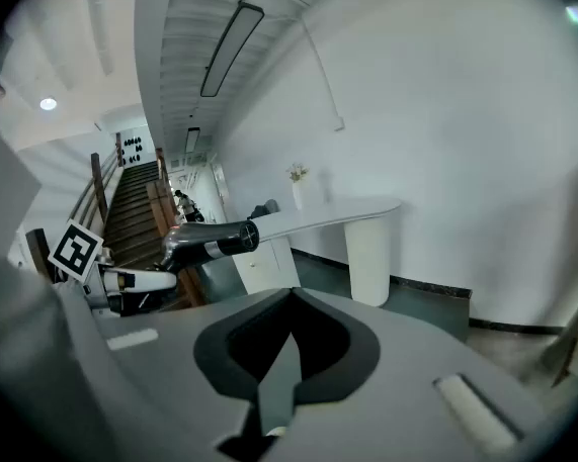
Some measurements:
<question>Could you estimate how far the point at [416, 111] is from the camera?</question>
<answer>From the viewpoint of this photo, the point at [416, 111] is 56.6 centimeters away.</answer>
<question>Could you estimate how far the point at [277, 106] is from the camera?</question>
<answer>From the viewpoint of this photo, the point at [277, 106] is 133.2 centimeters away.</answer>
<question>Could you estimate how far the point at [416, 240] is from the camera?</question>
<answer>From the viewpoint of this photo, the point at [416, 240] is 87.8 centimeters away.</answer>
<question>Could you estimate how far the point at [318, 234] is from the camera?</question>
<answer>From the viewpoint of this photo, the point at [318, 234] is 163.5 centimeters away.</answer>
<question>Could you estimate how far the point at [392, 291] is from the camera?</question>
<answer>From the viewpoint of this photo, the point at [392, 291] is 106.6 centimeters away.</answer>
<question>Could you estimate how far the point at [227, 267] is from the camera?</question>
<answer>From the viewpoint of this photo, the point at [227, 267] is 221.1 centimeters away.</answer>
